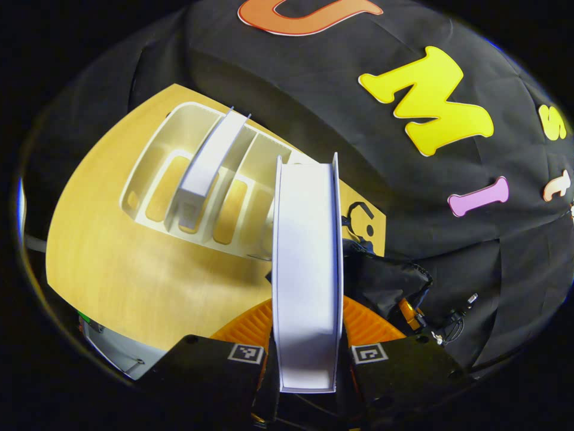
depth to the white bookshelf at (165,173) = 346 mm.
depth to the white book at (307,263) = 105 mm.
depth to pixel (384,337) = 69 mm.
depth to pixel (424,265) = 714 mm.
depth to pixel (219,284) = 382 mm.
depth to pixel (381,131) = 419 mm.
